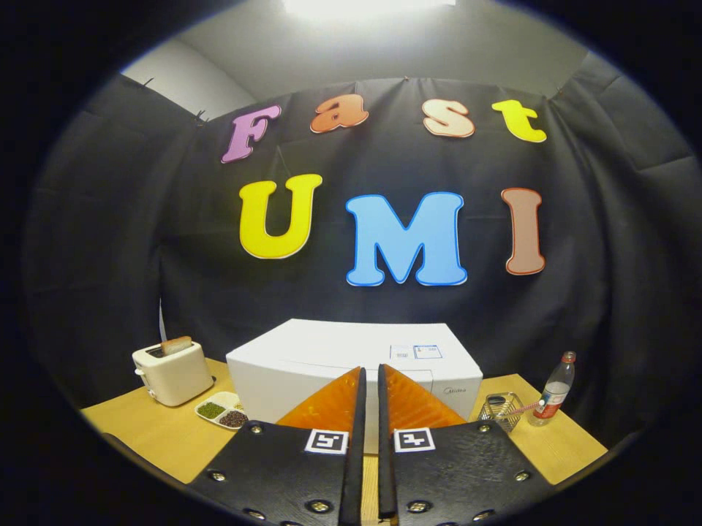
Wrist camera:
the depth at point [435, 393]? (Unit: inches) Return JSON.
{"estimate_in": 9.9}

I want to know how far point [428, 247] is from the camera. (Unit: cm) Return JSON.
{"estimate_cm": 60.5}

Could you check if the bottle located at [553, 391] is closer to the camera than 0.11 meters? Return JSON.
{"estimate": false}

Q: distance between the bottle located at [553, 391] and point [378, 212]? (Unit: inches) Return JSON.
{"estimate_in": 26.1}

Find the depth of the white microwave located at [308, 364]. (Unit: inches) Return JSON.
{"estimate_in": 12.3}

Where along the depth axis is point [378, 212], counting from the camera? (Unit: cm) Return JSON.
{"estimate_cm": 64.2}

